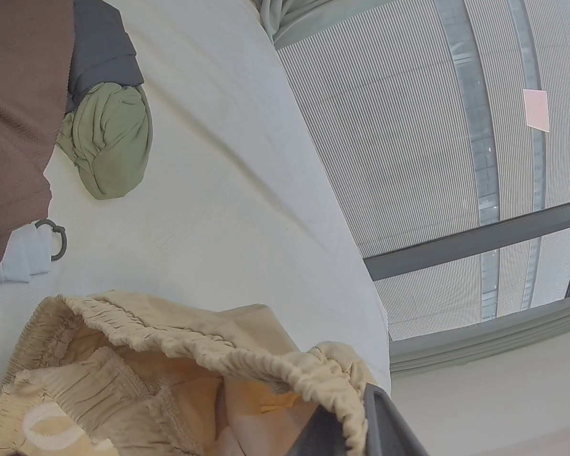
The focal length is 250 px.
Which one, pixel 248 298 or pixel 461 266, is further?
pixel 461 266

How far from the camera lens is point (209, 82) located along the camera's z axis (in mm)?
476

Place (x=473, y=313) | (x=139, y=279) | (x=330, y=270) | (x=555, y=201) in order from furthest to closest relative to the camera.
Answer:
1. (x=473, y=313)
2. (x=555, y=201)
3. (x=330, y=270)
4. (x=139, y=279)

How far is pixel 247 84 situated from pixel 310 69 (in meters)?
0.589

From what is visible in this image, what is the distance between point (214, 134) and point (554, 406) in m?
2.460

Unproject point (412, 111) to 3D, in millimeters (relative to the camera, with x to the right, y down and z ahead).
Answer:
(572, -574, 1022)

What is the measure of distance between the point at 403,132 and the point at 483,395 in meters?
1.945

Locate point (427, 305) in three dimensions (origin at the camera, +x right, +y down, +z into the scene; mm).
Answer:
(962, 526, 1451)

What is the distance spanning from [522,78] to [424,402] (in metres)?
2.248

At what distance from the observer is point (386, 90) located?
1012mm

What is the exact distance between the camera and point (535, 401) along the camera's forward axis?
2.946 feet

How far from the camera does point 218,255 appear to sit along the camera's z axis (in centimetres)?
38.4

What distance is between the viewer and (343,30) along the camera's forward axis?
929mm

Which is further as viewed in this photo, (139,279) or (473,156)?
(473,156)

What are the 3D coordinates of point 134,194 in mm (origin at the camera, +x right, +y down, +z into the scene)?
(-181, -42, 287)

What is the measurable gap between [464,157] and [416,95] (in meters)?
0.409

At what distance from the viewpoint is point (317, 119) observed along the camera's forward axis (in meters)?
1.162

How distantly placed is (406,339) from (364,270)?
0.851 meters

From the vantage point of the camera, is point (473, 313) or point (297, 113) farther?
point (473, 313)

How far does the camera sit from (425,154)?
1.099m

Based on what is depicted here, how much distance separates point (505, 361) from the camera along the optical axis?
1264 mm

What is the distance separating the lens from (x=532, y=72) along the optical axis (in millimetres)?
713

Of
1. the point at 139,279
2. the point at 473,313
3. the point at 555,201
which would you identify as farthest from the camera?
the point at 473,313
